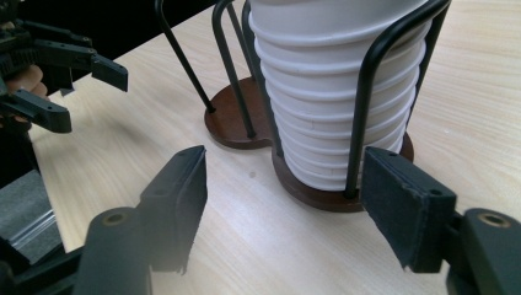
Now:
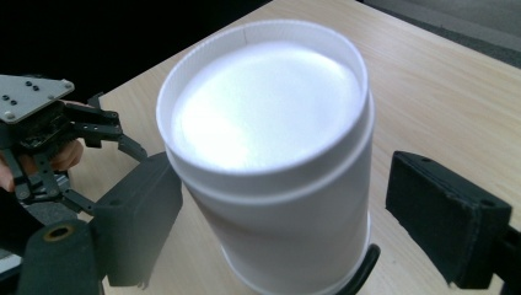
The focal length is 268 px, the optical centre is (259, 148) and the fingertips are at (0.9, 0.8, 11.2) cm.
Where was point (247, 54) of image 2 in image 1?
out of view
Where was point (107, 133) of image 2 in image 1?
[78, 52]
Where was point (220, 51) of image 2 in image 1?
out of view
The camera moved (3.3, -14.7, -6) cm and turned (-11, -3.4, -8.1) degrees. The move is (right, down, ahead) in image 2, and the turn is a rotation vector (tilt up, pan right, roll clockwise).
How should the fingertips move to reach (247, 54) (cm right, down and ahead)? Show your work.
Match in image 1: out of view, so can't triangulate
Estimated depth ≈ 11.2 cm
Right of the camera = (x - centre x) * depth / focal length = (247 - 259) * 11.2 / 268 = -0.5 cm
Down from the camera = (y - centre y) * depth / focal length = (54 - 148) * 11.2 / 268 = -3.9 cm
Offset = (right, down, depth) - fingertips = (-0.5, -3.9, 11.2) - (0.9, 0.8, 11.2) = (-1.4, -4.7, 0.0) cm
If I closed now, would that point be between the fingertips? no
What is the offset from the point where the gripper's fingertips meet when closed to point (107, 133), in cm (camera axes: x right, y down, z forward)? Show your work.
Match in image 1: (78, 52)
Lens distortion: small
Corrected for the turn = (78, 52) rotated by (11, 3.4, 8.1) degrees = (103, -32)
Disparity in y = -32 - 133 = -165 px
Pixels from centre = -32 - 148 = -180 px
Depth = (focal length * move down - pixels from centre * move ahead) / disparity = (268 * (-14.7) - (-180) * (-6)) / (-165) = (-3939.6 - 1080) / (-165) = -5019.6 / (-165) = 30.4 cm
Right of the camera ≈ -17.4 cm
Down from the camera ≈ -1.7 cm
Offset = (right, down, depth) - fingertips = (-17.4, -1.7, 30.4) - (0.9, 0.8, 11.2) = (-18.3, -2.5, 19.2) cm
If I closed now, would that point be between the fingertips? no
